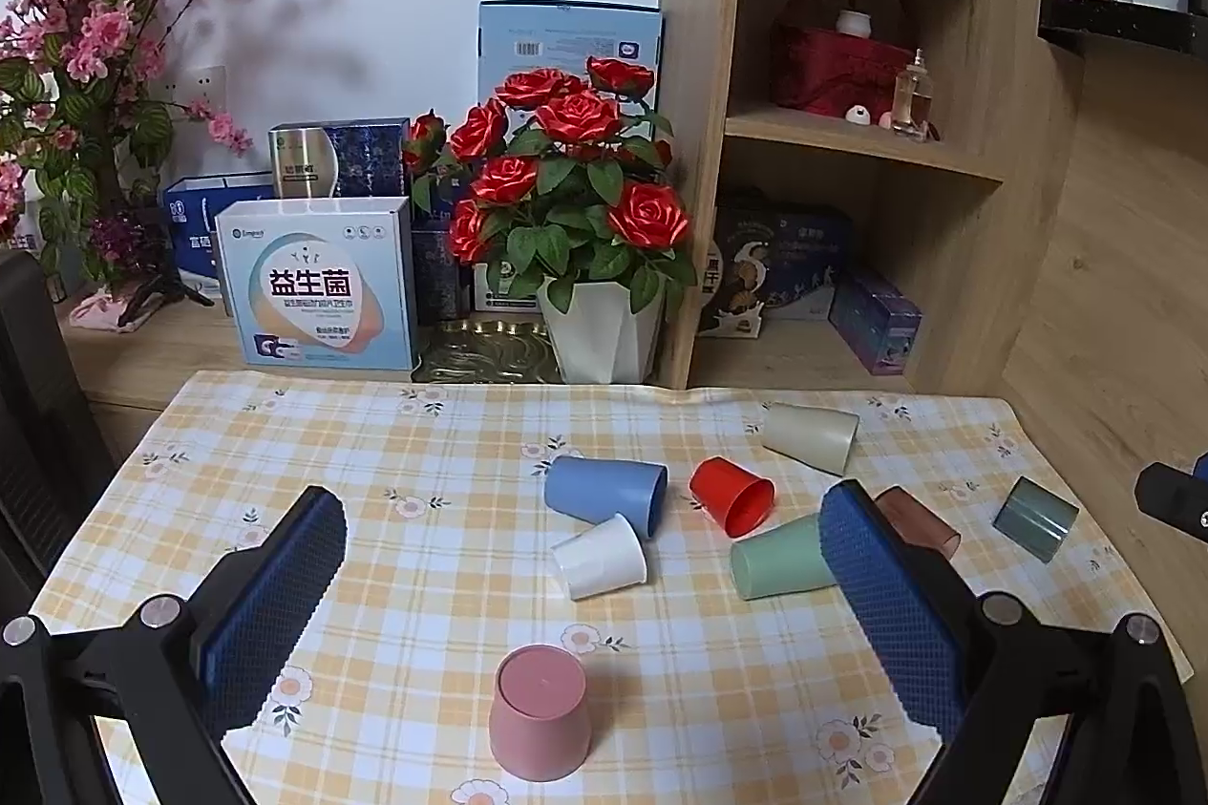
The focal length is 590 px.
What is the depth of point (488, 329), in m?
0.910
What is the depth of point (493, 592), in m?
0.457
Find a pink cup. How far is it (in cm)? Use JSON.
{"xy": [537, 725], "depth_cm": 27.1}
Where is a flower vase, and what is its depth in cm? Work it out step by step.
Location: (601, 341)
Opposite edges: (548, 331), (655, 337)
Apparent size = √((655 − 548)² + (337 − 331)²) = 107 px
Real size ≈ 13.1 cm
Distance = focal length × real size / apparent size = 590 × 13.1 / 107 = 72.2 cm
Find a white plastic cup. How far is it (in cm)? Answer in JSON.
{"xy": [601, 561], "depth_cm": 44.1}
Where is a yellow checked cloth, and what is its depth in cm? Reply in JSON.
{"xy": [754, 754], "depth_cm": 32.5}
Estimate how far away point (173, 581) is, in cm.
40.6
